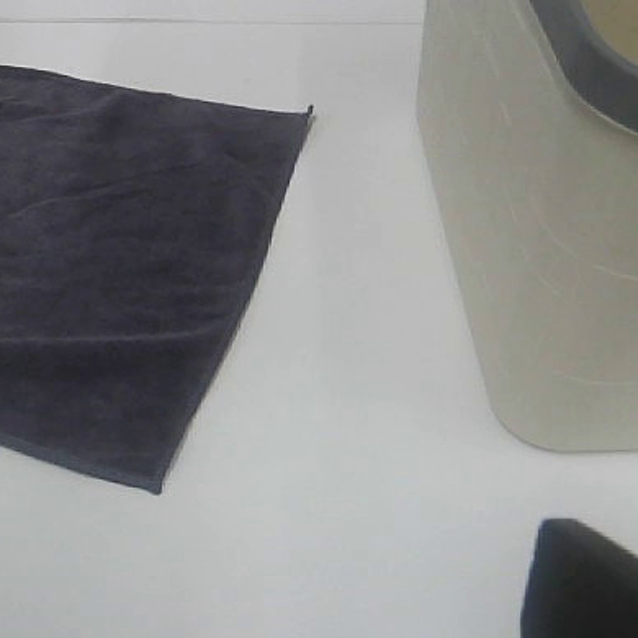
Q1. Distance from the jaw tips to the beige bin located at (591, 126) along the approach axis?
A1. 17.5 cm

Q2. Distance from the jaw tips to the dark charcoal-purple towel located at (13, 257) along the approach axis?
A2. 39.4 cm

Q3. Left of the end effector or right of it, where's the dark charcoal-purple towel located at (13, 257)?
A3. left

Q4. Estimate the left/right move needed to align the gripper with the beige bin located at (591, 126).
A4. 11.9 cm right

